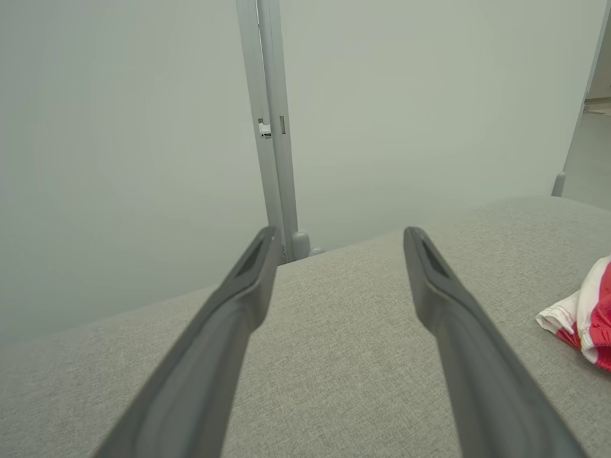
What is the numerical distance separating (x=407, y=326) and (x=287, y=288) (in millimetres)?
135

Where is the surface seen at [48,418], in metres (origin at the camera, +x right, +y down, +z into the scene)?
(-0.181, 0.134, 0.228)

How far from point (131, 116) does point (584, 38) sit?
116.0 cm

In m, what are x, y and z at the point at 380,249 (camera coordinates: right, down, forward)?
(0.100, 0.026, 0.404)

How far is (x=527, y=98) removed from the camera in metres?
0.794

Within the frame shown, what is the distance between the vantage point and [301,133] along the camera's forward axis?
0.621 meters

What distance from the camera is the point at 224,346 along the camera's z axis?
0.226ft

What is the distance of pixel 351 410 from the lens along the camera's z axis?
0.690 feet

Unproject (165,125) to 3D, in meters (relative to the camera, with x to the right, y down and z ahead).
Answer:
(-0.228, -0.170, 0.523)

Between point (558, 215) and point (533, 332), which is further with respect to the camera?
point (558, 215)

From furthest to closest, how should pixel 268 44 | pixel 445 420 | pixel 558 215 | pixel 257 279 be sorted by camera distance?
pixel 268 44 → pixel 558 215 → pixel 445 420 → pixel 257 279

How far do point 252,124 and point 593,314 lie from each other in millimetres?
542

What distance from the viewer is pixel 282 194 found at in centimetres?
65.8

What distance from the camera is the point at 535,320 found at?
262 millimetres

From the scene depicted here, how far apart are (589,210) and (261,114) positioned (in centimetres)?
58.5

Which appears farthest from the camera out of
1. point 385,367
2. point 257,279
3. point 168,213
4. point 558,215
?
point 168,213

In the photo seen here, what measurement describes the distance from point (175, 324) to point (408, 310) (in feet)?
0.729

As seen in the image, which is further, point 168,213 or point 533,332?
point 168,213

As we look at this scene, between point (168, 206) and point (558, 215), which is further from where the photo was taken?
point (168, 206)

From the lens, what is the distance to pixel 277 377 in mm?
240

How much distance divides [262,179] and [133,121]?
0.232 meters

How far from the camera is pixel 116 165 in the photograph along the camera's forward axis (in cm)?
52.1

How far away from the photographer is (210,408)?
0.060 meters
